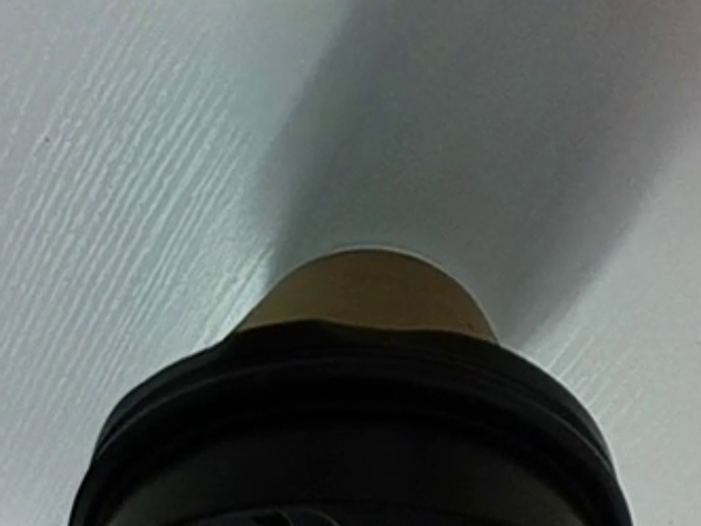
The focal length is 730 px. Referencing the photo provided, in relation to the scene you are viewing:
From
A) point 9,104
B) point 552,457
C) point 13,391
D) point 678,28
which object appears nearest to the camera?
point 552,457

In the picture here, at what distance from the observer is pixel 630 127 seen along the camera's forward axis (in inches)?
6.80

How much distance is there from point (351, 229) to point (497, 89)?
2.03 inches

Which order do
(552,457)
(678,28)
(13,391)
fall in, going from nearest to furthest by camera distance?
(552,457), (678,28), (13,391)

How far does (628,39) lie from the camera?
0.166 m

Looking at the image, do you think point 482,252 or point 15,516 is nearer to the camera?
point 482,252

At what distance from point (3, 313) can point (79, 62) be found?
8.2 centimetres

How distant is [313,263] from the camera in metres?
0.182

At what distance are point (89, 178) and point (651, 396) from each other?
6.71 inches

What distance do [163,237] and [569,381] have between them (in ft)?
0.392

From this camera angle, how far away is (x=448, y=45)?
0.171 metres

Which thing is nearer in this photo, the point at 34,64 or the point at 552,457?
the point at 552,457

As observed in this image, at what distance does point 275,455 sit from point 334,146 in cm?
11.9

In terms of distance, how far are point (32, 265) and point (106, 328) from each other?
0.029 m

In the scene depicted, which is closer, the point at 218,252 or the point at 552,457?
the point at 552,457

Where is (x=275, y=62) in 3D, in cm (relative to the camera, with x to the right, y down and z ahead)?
(-1.9, -5.0, 17.6)

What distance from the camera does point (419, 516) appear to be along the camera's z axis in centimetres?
6.9

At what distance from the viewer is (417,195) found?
0.184 m

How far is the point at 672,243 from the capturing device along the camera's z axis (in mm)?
181

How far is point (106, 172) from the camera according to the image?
0.190 metres

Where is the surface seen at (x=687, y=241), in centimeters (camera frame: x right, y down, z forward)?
(9.0, -0.6, 18.0)

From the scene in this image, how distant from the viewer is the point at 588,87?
6.72 inches

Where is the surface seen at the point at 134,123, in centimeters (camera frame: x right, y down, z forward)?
(-5.7, -3.7, 18.5)
